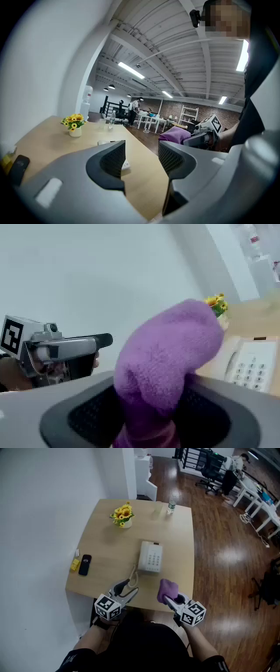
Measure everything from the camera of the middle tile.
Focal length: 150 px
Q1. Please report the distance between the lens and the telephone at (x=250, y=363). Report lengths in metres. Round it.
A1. Roughly 0.35 m from the viewpoint.

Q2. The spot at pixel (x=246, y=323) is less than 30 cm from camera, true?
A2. No.

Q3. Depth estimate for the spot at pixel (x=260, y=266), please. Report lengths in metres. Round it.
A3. 1.34 m or so.

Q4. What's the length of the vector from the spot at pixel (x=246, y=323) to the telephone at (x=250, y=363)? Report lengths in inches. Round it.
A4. Just about 14 in.

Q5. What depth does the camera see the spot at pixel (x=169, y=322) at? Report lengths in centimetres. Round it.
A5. That's 9 cm.

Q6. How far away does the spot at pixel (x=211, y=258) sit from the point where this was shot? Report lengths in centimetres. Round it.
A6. Depth: 113 cm.

